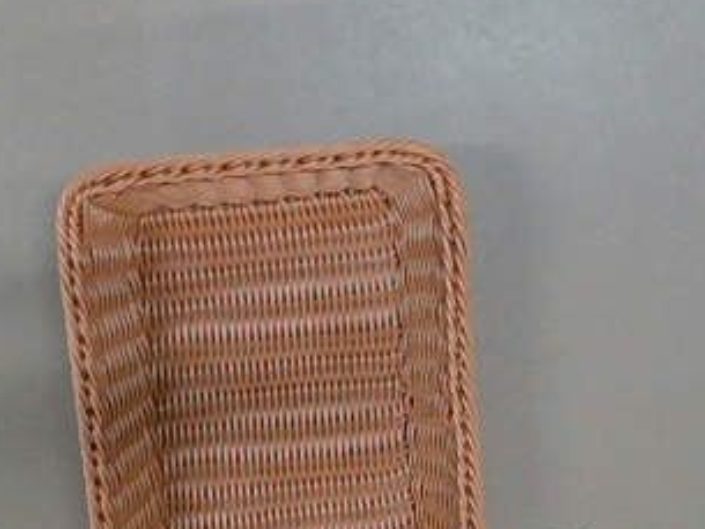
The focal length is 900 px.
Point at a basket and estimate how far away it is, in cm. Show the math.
Pixel: (269, 308)
Edges: (81, 434), (472, 403)
Size in the image = sqrt((472 - 81)^2 + (434 - 403)^2) = 392 px
Physical size ≈ 24.4 cm
Depth = focal length * physical size / size in the image = 900 * 24.4 / 392 = 56.0 cm
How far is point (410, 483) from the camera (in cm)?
61.2
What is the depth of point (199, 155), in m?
0.538
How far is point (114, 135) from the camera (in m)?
0.588
